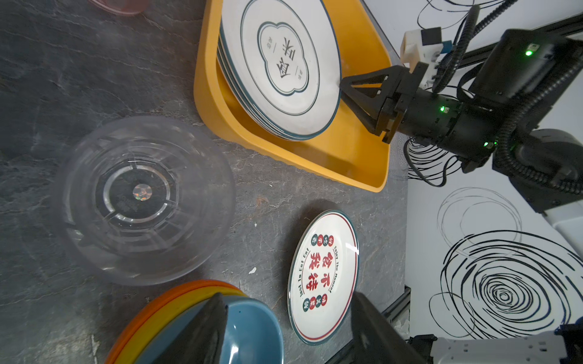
Consider the blue bowl at x=253, y=338. Is the yellow plastic bin at x=345, y=154 to its right or its left in the image? -> right
If the robot picked up the plate at x=325, y=266, which way would it have to carry it in the image to reach the yellow plastic bin at x=345, y=154, down or up? -> up
Relative to the plate at x=325, y=266, is the blue bowl at x=253, y=338 farther from or closer to the camera? -> closer
To land on the yellow plastic bin at x=345, y=154, should the blue bowl at x=253, y=338 move up or down on screen? -> up
With the plate at x=325, y=266 held still, would the gripper need to move right to line up with it? True or false? -> true
If the robot picked up the yellow plastic bin at x=345, y=154 and set it down at the blue bowl at x=253, y=338, would the object move farther from the camera or closer to the camera? -> closer
